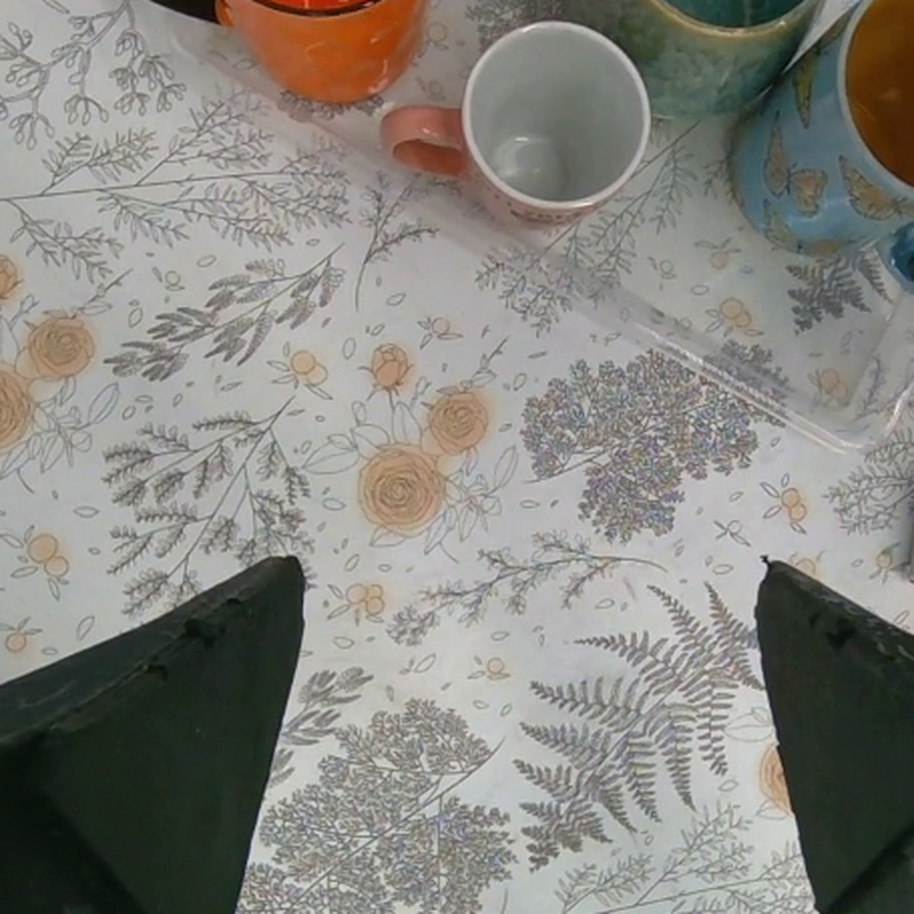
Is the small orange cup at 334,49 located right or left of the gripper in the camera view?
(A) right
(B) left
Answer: B
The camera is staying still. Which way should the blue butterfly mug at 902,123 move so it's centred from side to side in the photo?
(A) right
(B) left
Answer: B
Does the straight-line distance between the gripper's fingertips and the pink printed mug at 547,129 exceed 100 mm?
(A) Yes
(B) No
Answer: A
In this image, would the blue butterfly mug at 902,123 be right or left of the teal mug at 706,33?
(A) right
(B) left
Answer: A
